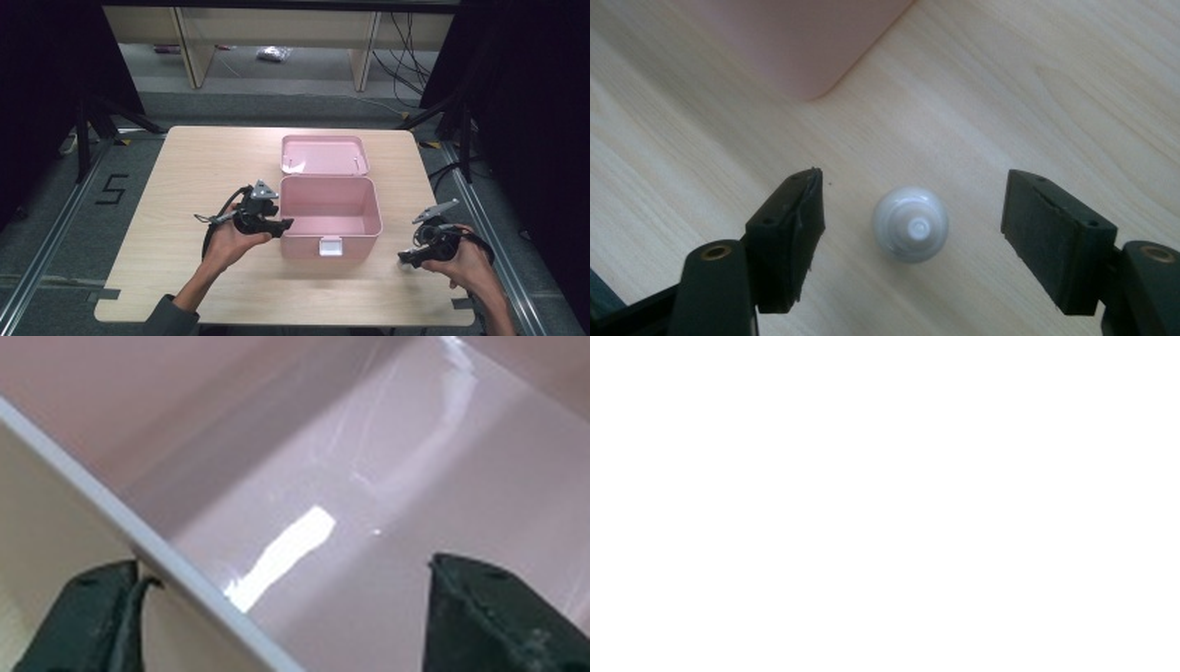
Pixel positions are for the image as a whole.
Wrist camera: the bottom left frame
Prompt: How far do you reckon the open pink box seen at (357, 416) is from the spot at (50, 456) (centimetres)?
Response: 19.7 centimetres.

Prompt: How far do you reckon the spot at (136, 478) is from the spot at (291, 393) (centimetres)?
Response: 7.1 centimetres.

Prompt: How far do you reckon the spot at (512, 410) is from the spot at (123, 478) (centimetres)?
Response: 15.4 centimetres.

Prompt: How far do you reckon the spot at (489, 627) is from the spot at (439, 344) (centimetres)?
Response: 24.3 centimetres.

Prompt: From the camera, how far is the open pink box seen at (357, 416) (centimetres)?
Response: 27.8 centimetres.

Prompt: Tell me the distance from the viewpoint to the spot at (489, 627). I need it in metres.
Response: 0.080 metres.

